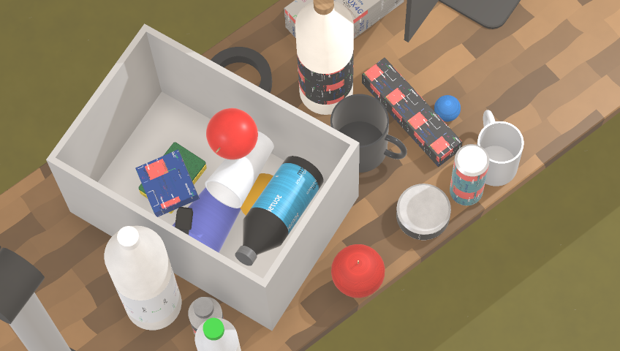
What is the depth value of the spot at [145, 199]? 8.4 feet
What's the camera depth reading for the bottle at pixel [143, 277]? 7.4 feet
So how far away from us is the spot at [395, 344] in this picture? 10.1 feet
